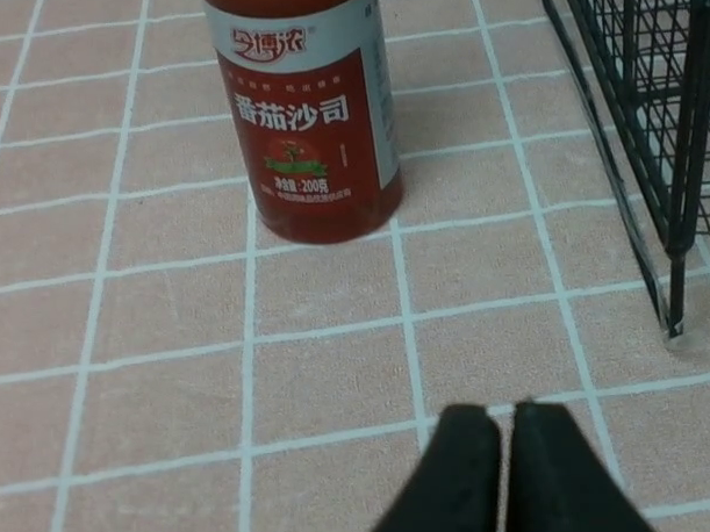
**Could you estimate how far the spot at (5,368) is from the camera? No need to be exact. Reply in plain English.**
The spot at (5,368) sits about 330 mm away.

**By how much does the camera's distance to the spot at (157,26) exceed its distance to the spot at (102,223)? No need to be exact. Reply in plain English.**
91 mm more distance.

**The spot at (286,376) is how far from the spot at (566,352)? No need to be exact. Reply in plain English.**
They're about 83 mm apart.

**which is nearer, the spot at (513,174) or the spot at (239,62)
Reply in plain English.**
The closer one is the spot at (239,62).

